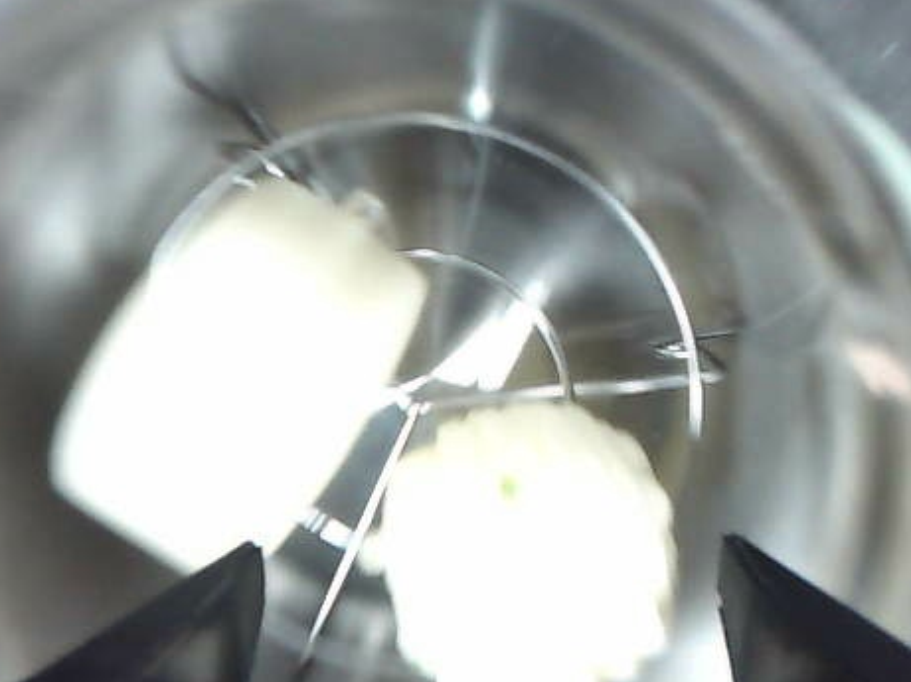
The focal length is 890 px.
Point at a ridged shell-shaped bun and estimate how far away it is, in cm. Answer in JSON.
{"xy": [528, 560], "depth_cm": 14.2}
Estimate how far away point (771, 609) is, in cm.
10.1
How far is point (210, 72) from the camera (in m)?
0.169
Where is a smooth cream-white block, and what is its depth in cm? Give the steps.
Location: (238, 368)
Edges: (131, 299), (348, 451)
Apparent size = √((348 - 131)² + (451 - 299)²) = 265 px
Physical size ≈ 3.9 cm
Distance = focal length × physical size / apparent size = 890 × 3.9 / 265 = 13.1 cm
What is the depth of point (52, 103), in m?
0.154
